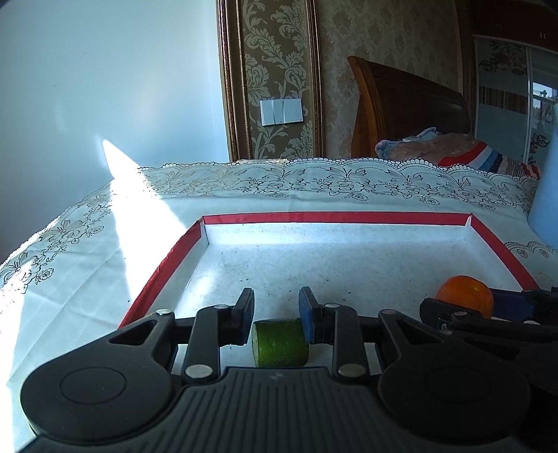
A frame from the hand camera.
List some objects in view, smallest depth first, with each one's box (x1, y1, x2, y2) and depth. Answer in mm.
orange fruit: [435, 275, 494, 319]; 127 mm
green cucumber piece: [251, 318, 309, 368]; 136 mm
white tray with red rim: [121, 212, 538, 369]; 236 mm
white light switch: [260, 100, 275, 125]; 802 mm
white light switch: [273, 99, 285, 124]; 822 mm
white light switch: [283, 98, 303, 123]; 864 mm
striped blanket: [376, 128, 540, 179]; 1081 mm
wooden bed headboard: [348, 56, 470, 158]; 1089 mm

